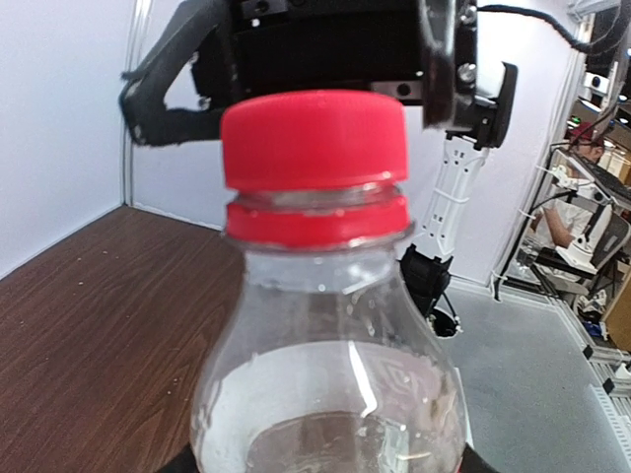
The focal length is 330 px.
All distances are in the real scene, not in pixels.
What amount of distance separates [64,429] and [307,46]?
43.6 centimetres

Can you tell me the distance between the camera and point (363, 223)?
5.4 centimetres

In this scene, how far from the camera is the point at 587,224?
1.067m

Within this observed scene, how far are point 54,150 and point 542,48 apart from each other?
1.072m

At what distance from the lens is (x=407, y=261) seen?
52.9cm

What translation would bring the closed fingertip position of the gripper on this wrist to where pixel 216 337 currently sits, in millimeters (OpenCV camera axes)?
(-163, 83, 376)

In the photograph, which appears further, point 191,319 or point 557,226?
point 557,226

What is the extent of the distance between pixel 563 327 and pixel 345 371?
874 mm

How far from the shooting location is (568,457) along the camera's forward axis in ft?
1.108

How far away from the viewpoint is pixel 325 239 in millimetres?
52

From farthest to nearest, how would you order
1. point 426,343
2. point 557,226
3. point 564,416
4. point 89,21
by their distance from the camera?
1. point 557,226
2. point 89,21
3. point 564,416
4. point 426,343

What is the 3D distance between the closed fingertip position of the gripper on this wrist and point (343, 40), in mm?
136

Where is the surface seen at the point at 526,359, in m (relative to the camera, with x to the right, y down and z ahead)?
(0.398, 0.221, 0.543)

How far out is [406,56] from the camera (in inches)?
4.47

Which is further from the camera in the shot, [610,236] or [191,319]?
[610,236]

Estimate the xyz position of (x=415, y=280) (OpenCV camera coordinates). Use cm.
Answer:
(15.0, 5.5, 52.7)

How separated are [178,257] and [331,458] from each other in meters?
0.651

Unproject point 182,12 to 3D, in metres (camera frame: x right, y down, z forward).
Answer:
(-0.049, -0.082, 0.089)

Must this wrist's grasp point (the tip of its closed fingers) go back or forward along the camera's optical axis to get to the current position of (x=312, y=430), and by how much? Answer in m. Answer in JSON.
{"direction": "back", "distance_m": 0.042}

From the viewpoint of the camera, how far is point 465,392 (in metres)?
0.453

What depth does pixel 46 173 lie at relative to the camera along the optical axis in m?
0.516

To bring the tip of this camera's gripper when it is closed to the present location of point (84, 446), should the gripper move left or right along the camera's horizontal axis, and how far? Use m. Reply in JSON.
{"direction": "left", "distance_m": 0.265}

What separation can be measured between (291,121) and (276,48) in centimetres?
9.7

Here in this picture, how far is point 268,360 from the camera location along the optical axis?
0.056 m

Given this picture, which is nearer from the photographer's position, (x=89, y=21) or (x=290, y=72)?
(x=290, y=72)

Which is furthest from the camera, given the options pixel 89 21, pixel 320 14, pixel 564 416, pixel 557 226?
pixel 557 226

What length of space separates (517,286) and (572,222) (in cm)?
57.1
